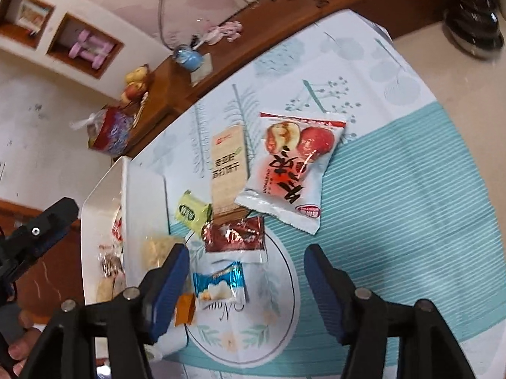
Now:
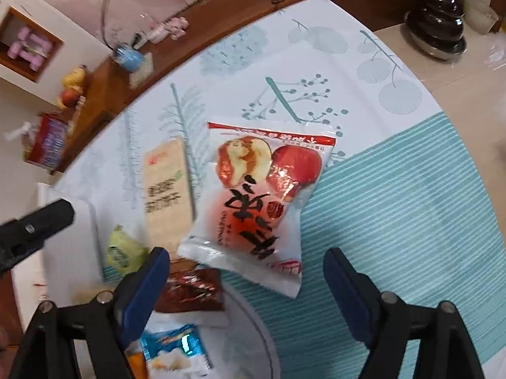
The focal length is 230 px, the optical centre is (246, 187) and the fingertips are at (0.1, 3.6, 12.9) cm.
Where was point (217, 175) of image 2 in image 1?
[266, 147]
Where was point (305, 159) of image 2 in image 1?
[322, 135]
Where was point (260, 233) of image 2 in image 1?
[290, 182]
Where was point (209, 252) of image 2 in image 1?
[257, 201]
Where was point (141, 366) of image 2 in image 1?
[189, 305]
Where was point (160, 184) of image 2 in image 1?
[224, 157]
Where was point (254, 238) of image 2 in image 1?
[287, 186]
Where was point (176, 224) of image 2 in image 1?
[235, 184]
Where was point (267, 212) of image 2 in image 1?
[296, 169]
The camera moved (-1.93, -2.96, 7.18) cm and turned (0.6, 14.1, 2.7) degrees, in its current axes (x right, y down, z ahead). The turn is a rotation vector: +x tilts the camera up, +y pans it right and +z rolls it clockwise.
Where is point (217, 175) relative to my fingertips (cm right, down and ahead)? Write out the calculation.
Same point in image 1: (266, 147)
Lens distortion: too large to triangulate
Estimated depth: about 15.2 cm
Right of the camera = (x - centre x) * depth / focal length = (217 - 246) * 15.2 / 230 = -1.9 cm
Down from the camera = (y - centre y) * depth / focal length = (175 - 187) * 15.2 / 230 = -0.8 cm
From the fingertips = (right, down, depth) - fingertips = (-1.9, -0.8, 15.2) - (0.1, 3.6, 12.9) = (-2.0, -4.4, 2.3) cm
If I closed now, would that point be between the fingertips? no
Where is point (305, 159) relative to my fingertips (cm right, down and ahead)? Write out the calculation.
Same point in image 1: (322, 135)
Lens distortion: too large to triangulate
Estimated depth: about 13.3 cm
Right of the camera = (x - centre x) * depth / focal length = (305 - 246) * 13.3 / 230 = 3.4 cm
Down from the camera = (y - centre y) * depth / focal length = (159 - 187) * 13.3 / 230 = -1.6 cm
From the fingertips = (right, down, depth) - fingertips = (3.4, -1.6, 13.3) - (0.1, 3.6, 12.9) = (3.3, -5.2, 0.4) cm
If I closed now, would that point be between the fingertips? no
